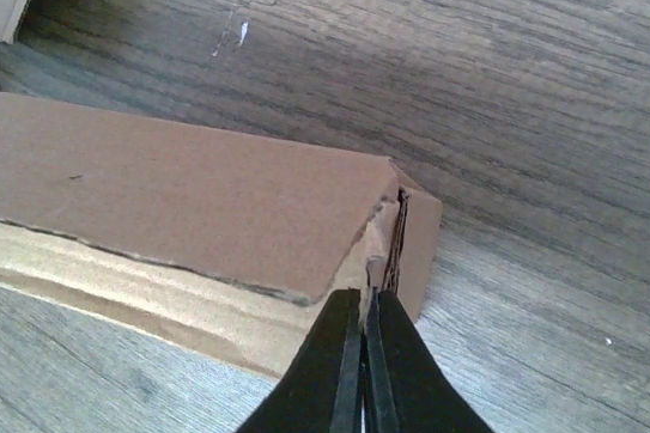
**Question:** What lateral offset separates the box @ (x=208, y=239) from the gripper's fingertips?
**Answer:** left by 3.1 cm

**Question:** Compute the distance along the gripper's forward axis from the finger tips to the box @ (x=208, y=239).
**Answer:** about 0.6 cm

